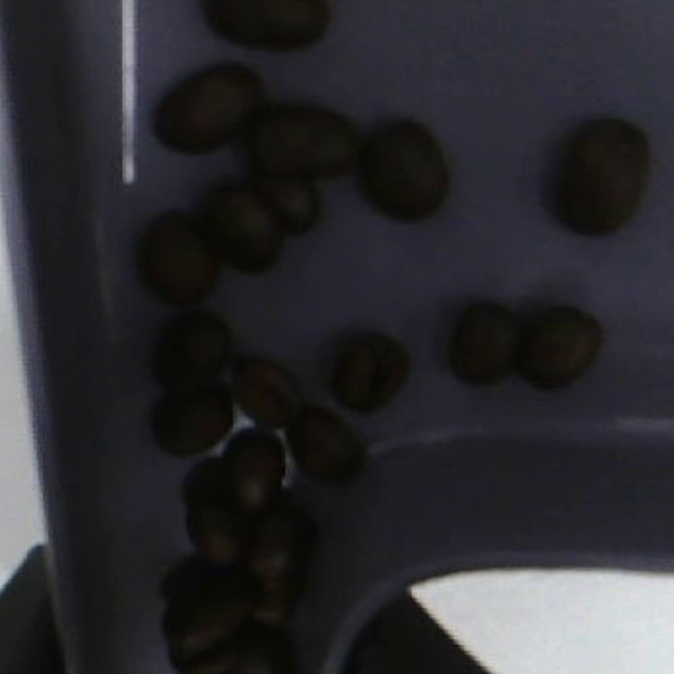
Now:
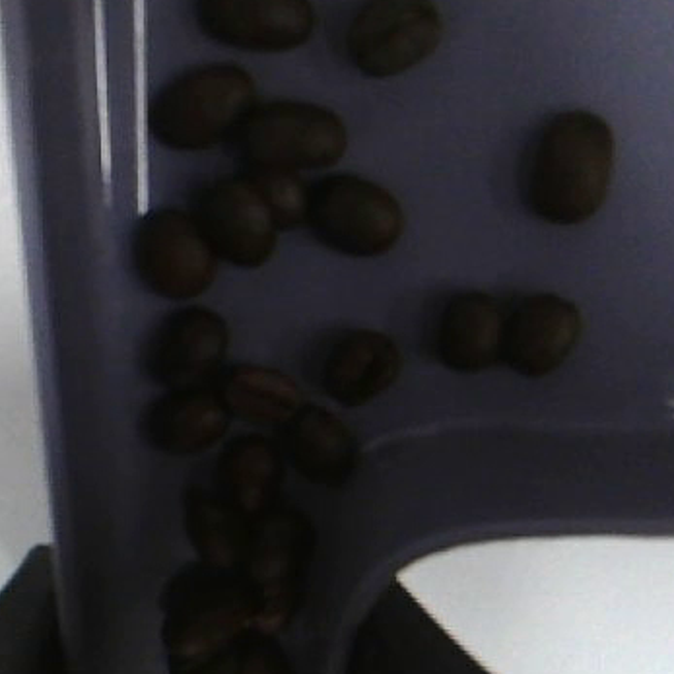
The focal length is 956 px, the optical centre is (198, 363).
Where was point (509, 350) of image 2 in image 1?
moved
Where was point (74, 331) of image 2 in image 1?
moved
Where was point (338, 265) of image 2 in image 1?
moved
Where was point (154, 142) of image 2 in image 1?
moved
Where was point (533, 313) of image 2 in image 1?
moved
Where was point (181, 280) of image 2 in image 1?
moved
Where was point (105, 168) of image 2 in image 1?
moved
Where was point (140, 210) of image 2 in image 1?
moved
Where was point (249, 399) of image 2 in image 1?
moved
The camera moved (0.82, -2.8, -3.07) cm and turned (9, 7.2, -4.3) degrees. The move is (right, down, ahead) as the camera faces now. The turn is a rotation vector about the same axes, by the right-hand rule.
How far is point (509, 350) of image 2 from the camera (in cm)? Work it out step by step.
Match in image 1: it moved, so can't triangulate
Estimated depth: about 11.4 cm
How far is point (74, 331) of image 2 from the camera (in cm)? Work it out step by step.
Match in image 1: it moved, so can't triangulate
Estimated depth: about 11.1 cm
